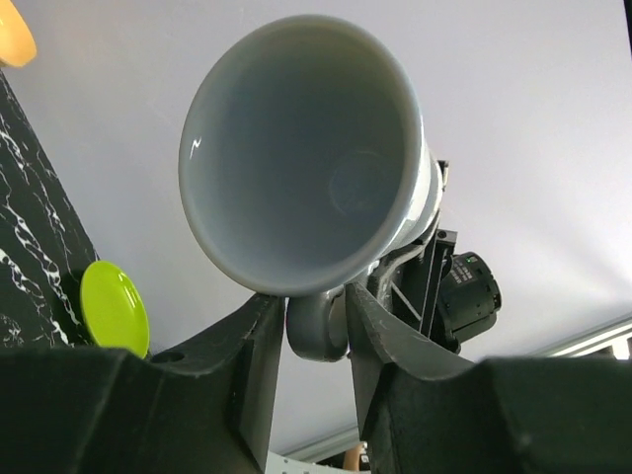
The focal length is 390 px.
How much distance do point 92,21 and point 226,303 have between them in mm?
482

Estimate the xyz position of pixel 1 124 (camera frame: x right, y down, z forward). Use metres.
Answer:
(-0.380, -0.139, 0.458)

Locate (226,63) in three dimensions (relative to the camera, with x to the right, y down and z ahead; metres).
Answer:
(-0.032, -0.062, 0.133)

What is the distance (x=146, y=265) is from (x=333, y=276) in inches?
23.68

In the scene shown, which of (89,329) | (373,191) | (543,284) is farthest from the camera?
(543,284)

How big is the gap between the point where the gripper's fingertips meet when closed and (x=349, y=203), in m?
0.04

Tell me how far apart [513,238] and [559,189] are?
12.1 cm

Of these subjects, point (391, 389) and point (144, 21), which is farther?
point (144, 21)

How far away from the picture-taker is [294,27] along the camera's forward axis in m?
0.13

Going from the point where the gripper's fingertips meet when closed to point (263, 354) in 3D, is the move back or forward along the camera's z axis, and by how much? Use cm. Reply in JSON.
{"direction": "back", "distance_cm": 4.9}

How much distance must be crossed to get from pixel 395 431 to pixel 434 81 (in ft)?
2.21

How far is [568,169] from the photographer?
0.70 metres

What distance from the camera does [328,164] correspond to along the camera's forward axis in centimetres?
17.5

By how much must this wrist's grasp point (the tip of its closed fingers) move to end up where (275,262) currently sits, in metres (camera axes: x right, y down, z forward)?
(-0.013, -0.012, -0.015)

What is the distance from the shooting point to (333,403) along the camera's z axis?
2.447 feet

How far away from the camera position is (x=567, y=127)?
26.78 inches

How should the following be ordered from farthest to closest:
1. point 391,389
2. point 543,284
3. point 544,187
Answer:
1. point 543,284
2. point 544,187
3. point 391,389

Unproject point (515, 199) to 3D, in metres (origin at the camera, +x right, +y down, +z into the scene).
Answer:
(0.363, -0.074, 0.700)

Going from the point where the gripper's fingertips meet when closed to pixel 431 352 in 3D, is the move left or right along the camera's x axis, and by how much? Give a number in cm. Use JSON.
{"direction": "right", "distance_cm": 2.6}

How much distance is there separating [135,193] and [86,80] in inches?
7.08

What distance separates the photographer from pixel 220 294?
674 mm

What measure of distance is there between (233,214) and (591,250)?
0.83 metres

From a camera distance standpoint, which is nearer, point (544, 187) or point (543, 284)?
point (544, 187)

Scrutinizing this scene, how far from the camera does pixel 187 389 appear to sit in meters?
0.04

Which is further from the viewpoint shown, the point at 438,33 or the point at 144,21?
the point at 438,33

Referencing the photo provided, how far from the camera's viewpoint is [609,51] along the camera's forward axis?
65.7 cm

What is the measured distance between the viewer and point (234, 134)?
143 mm
